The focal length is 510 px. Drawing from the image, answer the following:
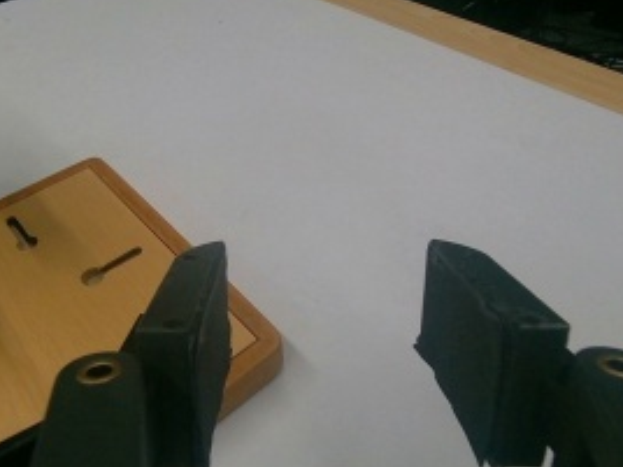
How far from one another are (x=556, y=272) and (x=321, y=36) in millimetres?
283

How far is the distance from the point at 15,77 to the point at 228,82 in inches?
6.87

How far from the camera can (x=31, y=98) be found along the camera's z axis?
37.0 centimetres

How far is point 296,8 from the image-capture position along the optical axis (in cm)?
47.5

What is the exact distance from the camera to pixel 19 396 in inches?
7.30

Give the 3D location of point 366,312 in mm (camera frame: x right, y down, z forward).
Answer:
(25, 37, 237)

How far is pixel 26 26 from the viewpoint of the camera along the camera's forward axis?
0.455 metres

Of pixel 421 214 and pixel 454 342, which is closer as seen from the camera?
pixel 454 342

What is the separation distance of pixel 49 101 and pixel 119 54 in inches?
3.12

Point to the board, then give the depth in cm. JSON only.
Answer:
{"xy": [22, 314], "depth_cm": 21.1}

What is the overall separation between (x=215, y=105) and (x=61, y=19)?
0.226m

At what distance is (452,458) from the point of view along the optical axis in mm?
191

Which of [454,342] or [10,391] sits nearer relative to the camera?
[454,342]

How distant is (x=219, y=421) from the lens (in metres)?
0.199

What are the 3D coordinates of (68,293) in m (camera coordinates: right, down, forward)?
(-0.108, 0.027, 0.219)

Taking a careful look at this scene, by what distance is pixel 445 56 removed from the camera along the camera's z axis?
15.96 inches

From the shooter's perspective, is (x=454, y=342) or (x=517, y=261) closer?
(x=454, y=342)

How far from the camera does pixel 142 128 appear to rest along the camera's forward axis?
341 millimetres
